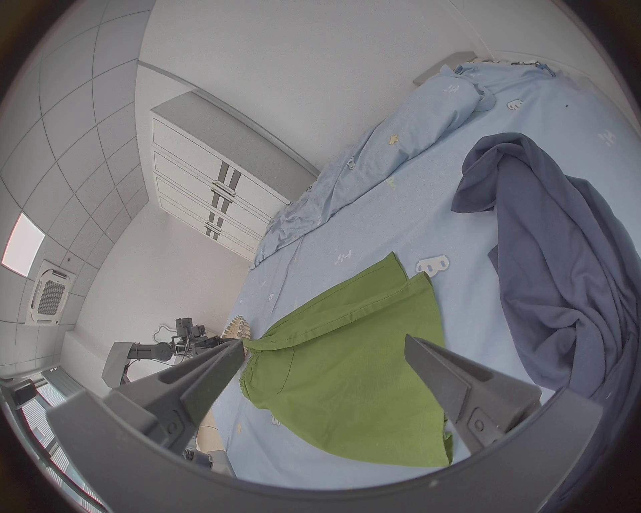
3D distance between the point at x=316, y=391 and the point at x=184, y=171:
78.0 inches
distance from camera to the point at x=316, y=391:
9.2 inches
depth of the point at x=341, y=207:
22.6 inches
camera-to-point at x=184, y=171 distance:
51.4 inches
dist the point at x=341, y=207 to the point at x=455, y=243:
16.3 inches
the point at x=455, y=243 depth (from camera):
8.2 inches
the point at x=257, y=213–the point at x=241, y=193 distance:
10.2 inches
